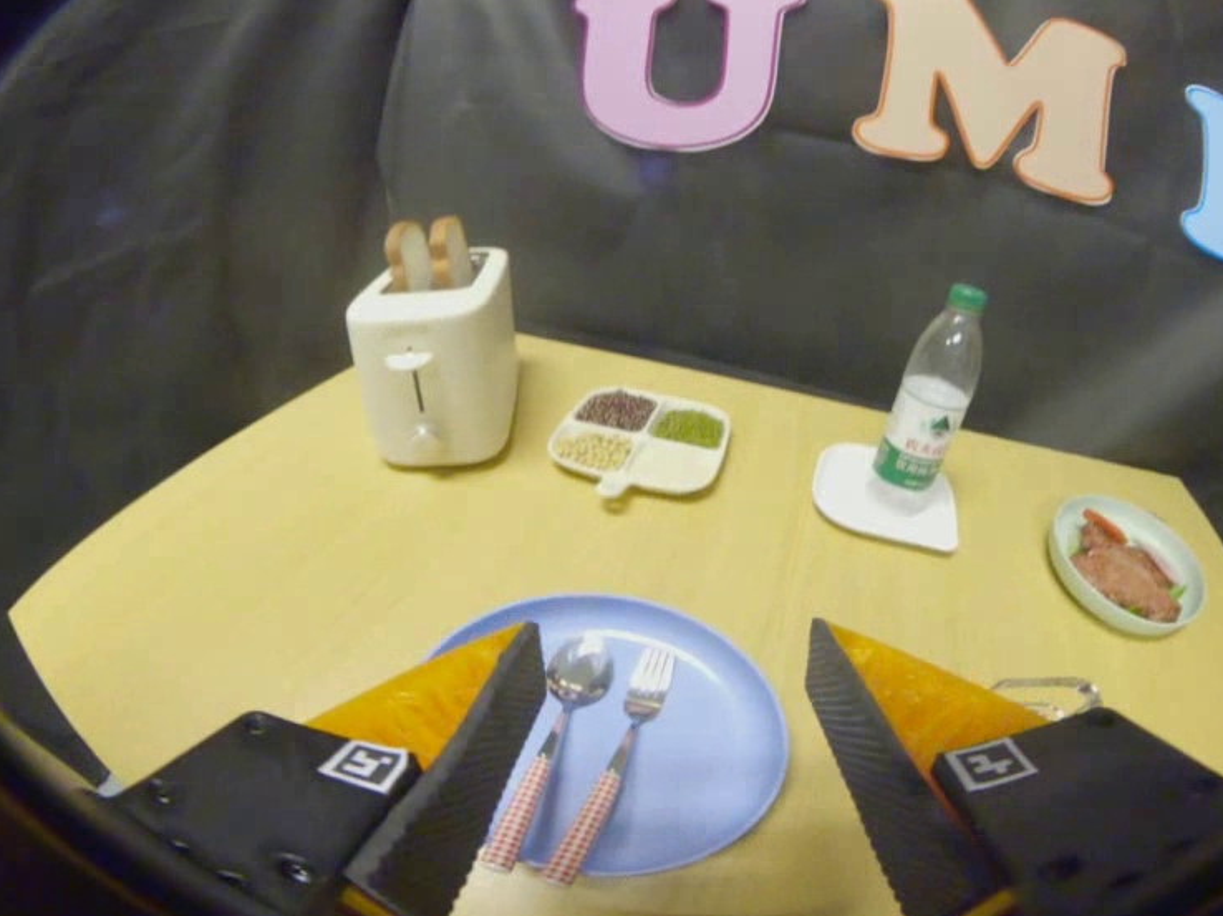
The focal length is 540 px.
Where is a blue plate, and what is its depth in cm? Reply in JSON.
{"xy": [713, 747], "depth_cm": 24.8}
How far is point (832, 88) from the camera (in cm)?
52.6
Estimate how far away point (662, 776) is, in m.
0.230
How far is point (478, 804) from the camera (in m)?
0.072
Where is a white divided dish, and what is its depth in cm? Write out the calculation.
Pixel: (668, 466)
Edge pixels: (556, 429), (721, 465)
Apparent size = sqrt((721 - 556)**2 + (465 - 429)**2) = 169 px
Real size ~ 16.4 cm
Distance = focal length * real size / apparent size = 540 * 16.4 / 169 = 52.4 cm
